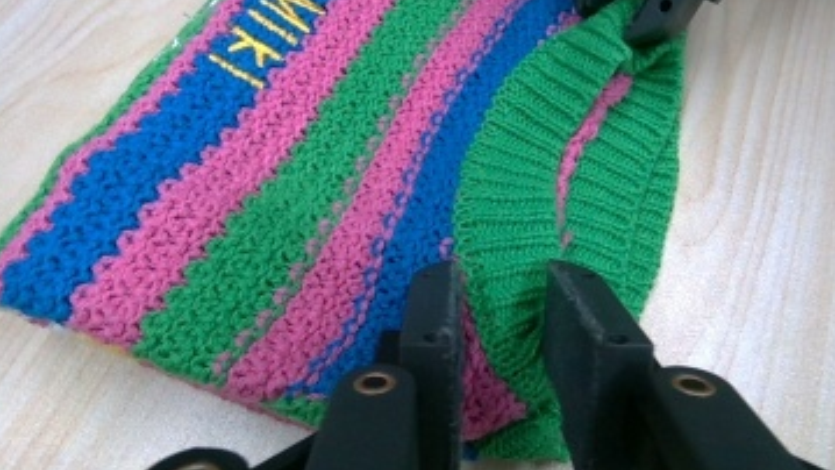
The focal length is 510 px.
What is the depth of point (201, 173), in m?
0.096
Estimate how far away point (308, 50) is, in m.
0.116
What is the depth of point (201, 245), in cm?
9.1
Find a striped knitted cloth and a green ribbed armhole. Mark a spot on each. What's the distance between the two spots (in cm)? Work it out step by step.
Striped knitted cloth: at (357, 138), depth ≈ 10.8 cm
Green ribbed armhole: at (508, 243), depth ≈ 10.4 cm
Difference across the image ≈ 3.9 cm
Depth difference = 10.8 - 10.4 = 0.4 cm
Total distance = √(difference across the image² + depth difference²) = √(3.9² + 0.4²) = 3.9 cm
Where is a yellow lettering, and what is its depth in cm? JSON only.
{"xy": [247, 43], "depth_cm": 11.1}
